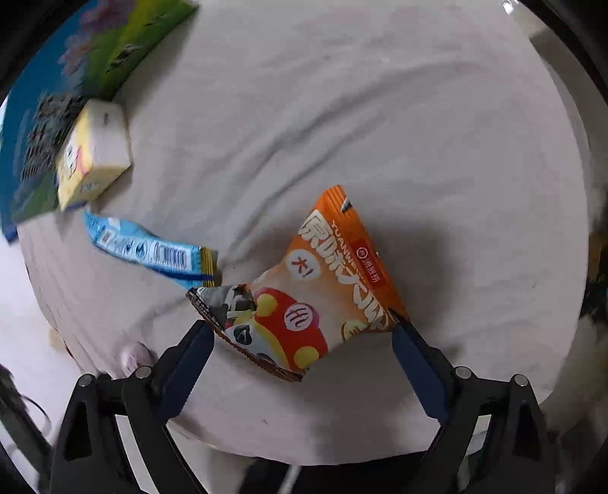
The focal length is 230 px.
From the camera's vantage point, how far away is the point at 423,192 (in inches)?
3.36

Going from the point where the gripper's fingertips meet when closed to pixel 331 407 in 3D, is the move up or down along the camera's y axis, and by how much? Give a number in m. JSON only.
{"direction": "down", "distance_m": 0.066}

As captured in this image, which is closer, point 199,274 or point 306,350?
point 306,350

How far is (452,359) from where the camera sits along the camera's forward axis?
104 millimetres

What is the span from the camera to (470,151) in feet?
0.242

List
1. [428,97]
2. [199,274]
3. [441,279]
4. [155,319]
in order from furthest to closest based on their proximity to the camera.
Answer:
[155,319], [199,274], [441,279], [428,97]

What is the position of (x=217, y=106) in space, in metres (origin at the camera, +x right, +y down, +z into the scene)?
(-0.042, -0.073, 0.093)

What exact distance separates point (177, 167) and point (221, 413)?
0.664ft

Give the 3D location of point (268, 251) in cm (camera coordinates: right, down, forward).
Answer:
(-1.6, -0.2, 11.0)

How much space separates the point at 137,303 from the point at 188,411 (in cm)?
13.8

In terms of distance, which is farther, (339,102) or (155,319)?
(155,319)

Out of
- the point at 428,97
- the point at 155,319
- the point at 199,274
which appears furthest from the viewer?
the point at 155,319

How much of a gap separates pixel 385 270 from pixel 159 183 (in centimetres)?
12.9

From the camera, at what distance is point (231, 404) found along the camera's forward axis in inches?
6.37

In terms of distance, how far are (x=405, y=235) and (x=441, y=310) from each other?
0.043 m

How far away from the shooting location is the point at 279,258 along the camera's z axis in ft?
0.358

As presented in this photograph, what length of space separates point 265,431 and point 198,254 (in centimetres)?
16.7

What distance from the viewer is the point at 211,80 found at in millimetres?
88

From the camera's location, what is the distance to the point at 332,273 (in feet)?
0.319

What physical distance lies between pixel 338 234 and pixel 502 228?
7.9cm

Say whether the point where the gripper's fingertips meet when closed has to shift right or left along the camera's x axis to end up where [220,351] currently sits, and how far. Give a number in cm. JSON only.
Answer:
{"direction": "left", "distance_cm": 5.6}

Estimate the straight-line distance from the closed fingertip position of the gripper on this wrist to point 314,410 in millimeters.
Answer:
73

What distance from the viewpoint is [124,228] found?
0.426ft

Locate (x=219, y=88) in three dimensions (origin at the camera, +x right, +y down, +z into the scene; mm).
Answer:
(-41, -83, 89)

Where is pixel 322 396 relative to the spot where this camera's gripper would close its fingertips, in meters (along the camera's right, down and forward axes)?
(0.011, 0.053, 0.003)

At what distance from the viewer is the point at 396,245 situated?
9.5 centimetres

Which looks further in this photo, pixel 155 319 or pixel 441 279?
pixel 155 319
